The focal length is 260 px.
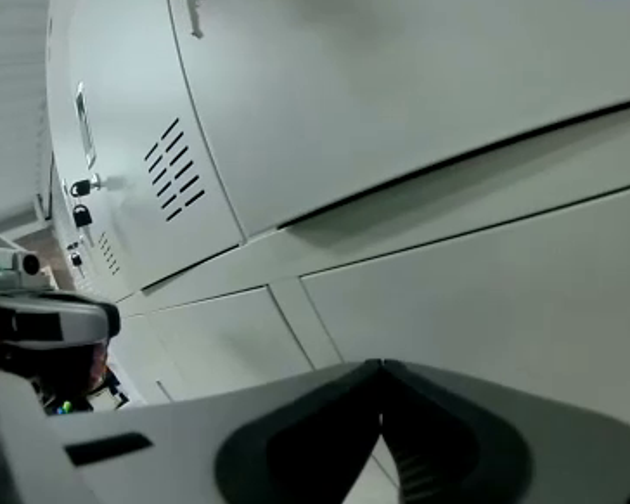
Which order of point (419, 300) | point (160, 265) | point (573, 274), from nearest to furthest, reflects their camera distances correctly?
point (573, 274) < point (419, 300) < point (160, 265)

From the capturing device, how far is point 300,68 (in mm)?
92

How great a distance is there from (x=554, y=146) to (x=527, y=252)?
4.5cm

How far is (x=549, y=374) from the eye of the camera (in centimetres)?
9.6

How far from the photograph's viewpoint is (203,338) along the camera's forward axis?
0.273 metres

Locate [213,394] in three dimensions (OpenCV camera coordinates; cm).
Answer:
(-14.4, 19.2, 34.0)

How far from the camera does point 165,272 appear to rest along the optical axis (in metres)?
0.256

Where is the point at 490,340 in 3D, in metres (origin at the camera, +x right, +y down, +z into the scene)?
(0.085, 0.047, 0.109)

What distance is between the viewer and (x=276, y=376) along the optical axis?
226mm

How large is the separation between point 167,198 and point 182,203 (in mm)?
23

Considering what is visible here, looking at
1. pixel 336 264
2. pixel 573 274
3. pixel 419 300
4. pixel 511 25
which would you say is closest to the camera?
pixel 511 25

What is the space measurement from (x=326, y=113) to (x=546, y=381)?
17.3cm

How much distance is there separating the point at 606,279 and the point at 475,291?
0.062 m

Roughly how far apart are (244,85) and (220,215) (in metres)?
0.093

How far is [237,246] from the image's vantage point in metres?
0.183

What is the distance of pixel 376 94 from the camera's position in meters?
0.082

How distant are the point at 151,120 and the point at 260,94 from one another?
14.3cm

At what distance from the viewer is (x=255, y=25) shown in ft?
0.307

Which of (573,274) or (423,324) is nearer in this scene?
(573,274)

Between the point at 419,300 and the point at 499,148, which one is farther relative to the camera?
the point at 419,300

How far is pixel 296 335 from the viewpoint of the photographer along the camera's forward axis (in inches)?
7.28

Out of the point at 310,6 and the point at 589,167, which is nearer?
the point at 589,167

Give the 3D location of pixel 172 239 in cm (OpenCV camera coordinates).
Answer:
(-12.6, -0.9, 22.6)
